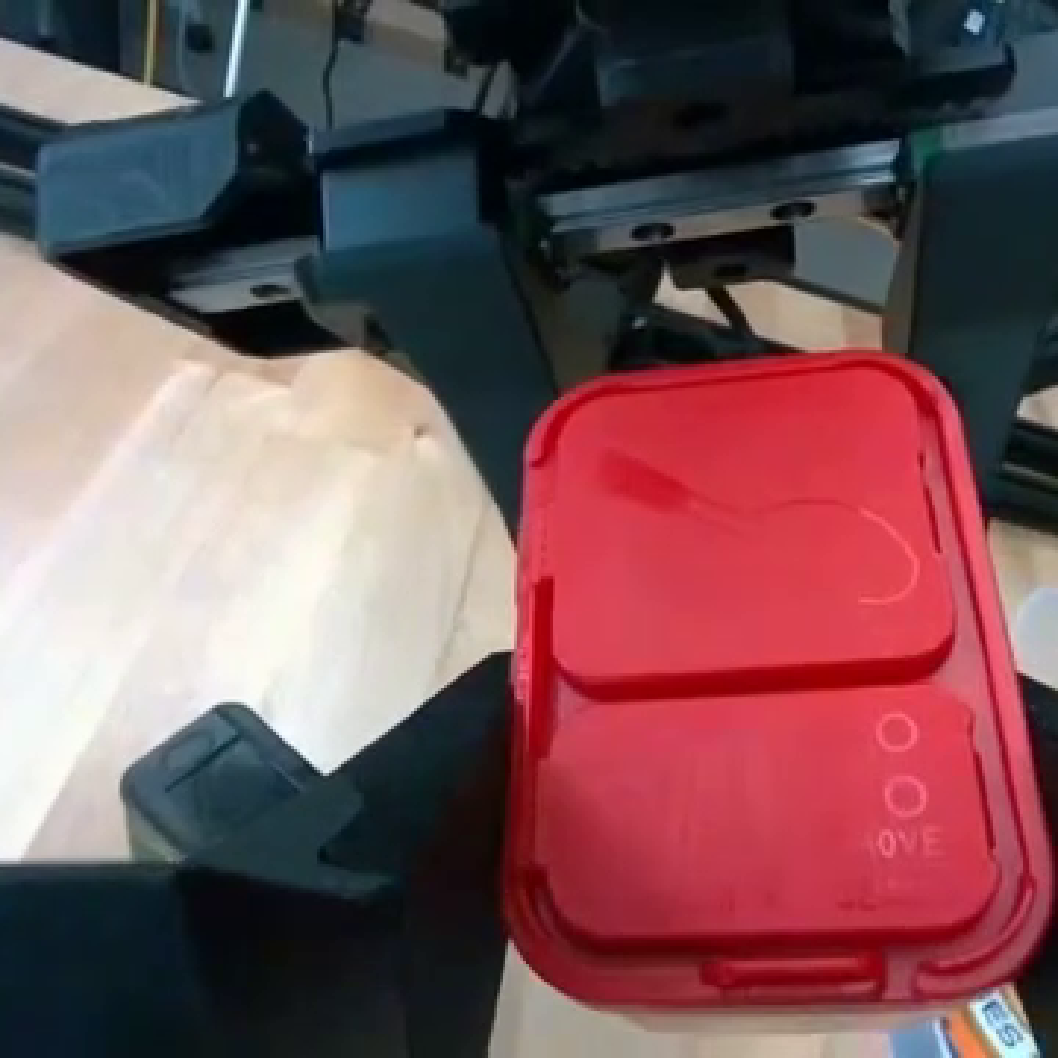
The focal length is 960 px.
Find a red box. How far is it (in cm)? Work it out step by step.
Position in the image: (777, 833)
Opposite edges: (515, 683), (1015, 683)
Apparent size = 1015 - 515 = 500 px
Actual size ≈ 4.6 cm
Depth = focal length · actual size / apparent size = 960 · 4.6 / 500 = 8.8 cm
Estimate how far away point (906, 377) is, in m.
0.102
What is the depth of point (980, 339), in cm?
11.9
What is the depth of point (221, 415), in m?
0.388
